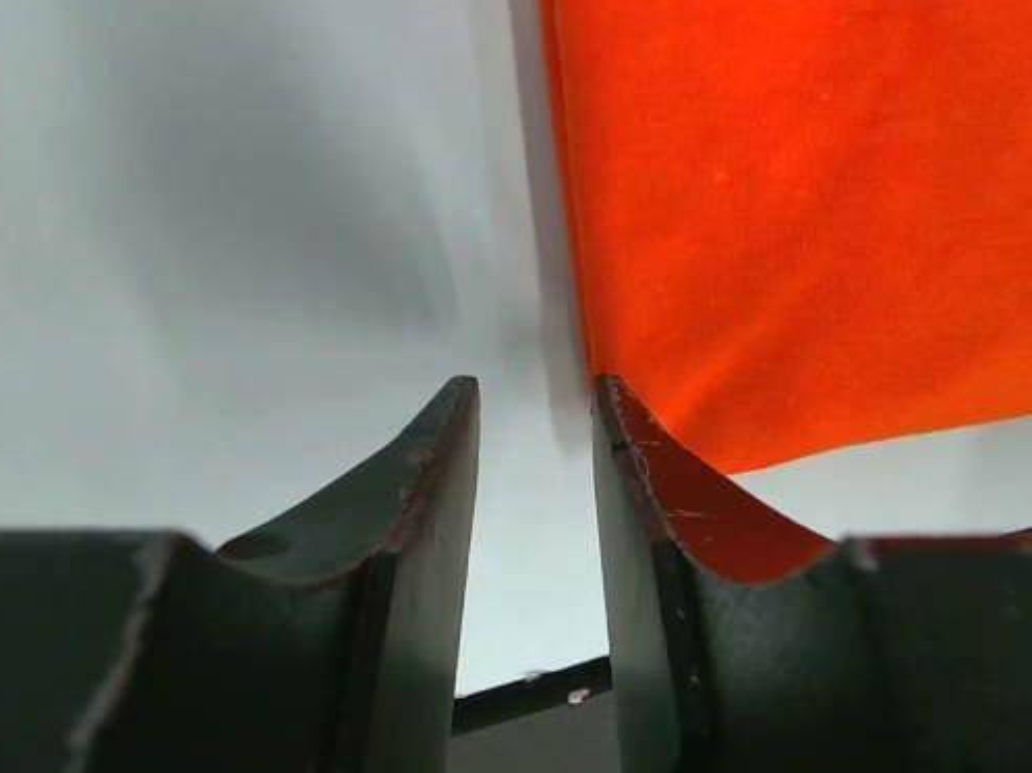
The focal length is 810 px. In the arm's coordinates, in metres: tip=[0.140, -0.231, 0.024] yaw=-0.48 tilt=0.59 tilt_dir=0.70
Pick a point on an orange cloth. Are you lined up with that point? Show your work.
Orange cloth: pixel (873, 38)
Spot straight below the gripper: (510, 360)
Error right in the picture ≈ 0.070 m
Error up in the picture ≈ 0.061 m
Picture right, in the arm's axes = (cos(yaw), sin(yaw)) = (cos(-0.48), sin(-0.48)) = (0.887, -0.462)
Picture up, in the arm's axes = (-sin(yaw), cos(yaw)) = (0.462, 0.887)
Move = error right * picture right + error up * picture up = 0.070 * (0.887, -0.462) + 0.061 * (0.462, 0.887) = (0.090, 0.022) m
New position = tip + move = (0.140, -0.231) + (0.090, 0.022) = (0.230, -0.209) m
Distance to move = sqrt(0.090^2 + 0.022^2) = 0.093 m
Lined up (within 0.02 m)? 0.093 >= 0.02, so no
